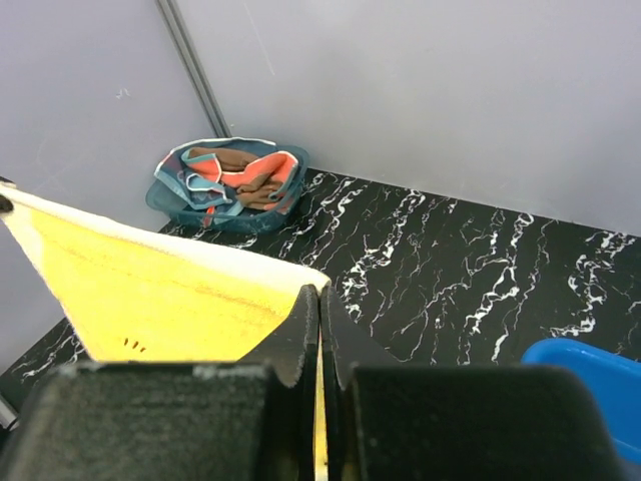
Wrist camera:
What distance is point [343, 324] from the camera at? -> 104 mm
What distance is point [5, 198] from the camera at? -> 241 mm
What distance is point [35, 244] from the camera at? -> 244 mm
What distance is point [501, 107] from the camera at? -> 611 mm
